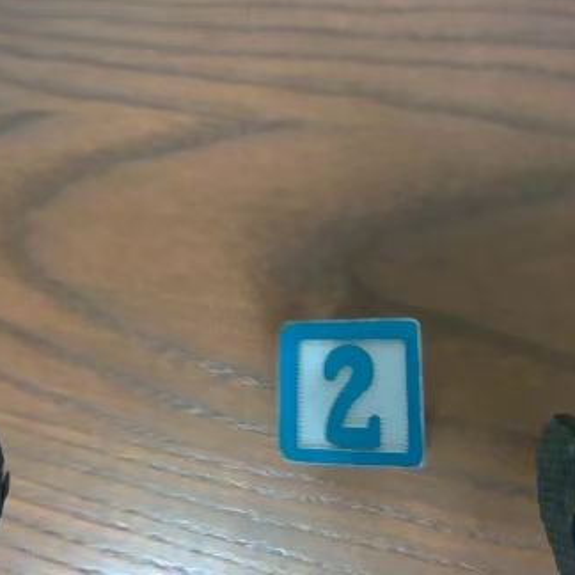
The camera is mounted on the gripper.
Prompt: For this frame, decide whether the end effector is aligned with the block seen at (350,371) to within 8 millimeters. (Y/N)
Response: N

